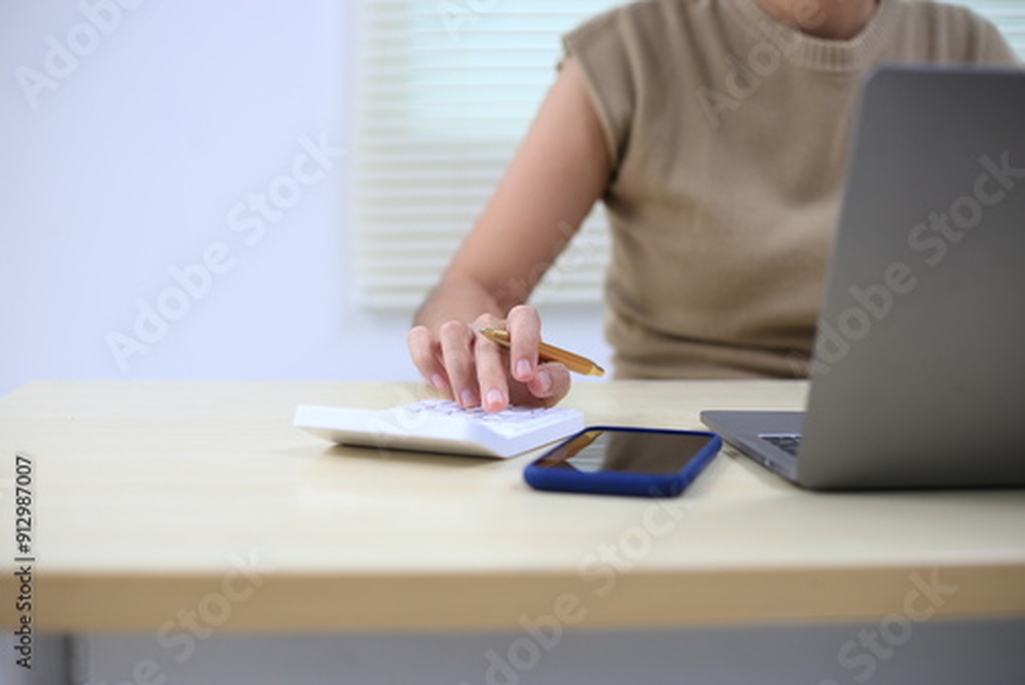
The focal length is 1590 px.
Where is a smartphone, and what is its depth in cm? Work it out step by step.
Pixel: (624, 462)
Edge pixels: (523, 472), (718, 450)
Apparent size = sqrt((718 - 523)**2 + (472 - 450)**2) = 196 px
Physical size ~ 12.0 cm
Depth = focal length * physical size / apparent size = 1590 * 12.0 / 196 = 97.3 cm
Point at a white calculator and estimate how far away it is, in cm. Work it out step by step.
Pixel: (441, 427)
Edge pixels: (296, 425), (581, 429)
Apparent size = sqrt((581 - 296)**2 + (429 - 425)**2) = 285 px
Physical size ~ 18.6 cm
Depth = focal length * physical size / apparent size = 1590 * 18.6 / 285 = 103.8 cm
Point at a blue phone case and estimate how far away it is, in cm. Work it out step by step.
Pixel: (622, 476)
Edge pixels: (525, 478), (718, 452)
Apparent size = sqrt((718 - 525)**2 + (478 - 452)**2) = 195 px
Physical size ~ 11.5 cm
Depth = focal length * physical size / apparent size = 1590 * 11.5 / 195 = 93.8 cm
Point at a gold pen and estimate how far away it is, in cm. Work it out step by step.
Pixel: (548, 353)
Edge pixels: (480, 331), (603, 372)
Apparent size = sqrt((603 - 480)**2 + (372 - 331)**2) = 130 px
Physical size ~ 9.6 cm
Depth = focal length * physical size / apparent size = 1590 * 9.6 / 130 = 117.4 cm
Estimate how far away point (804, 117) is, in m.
1.653
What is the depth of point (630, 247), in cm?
172.3
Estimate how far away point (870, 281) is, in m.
0.858
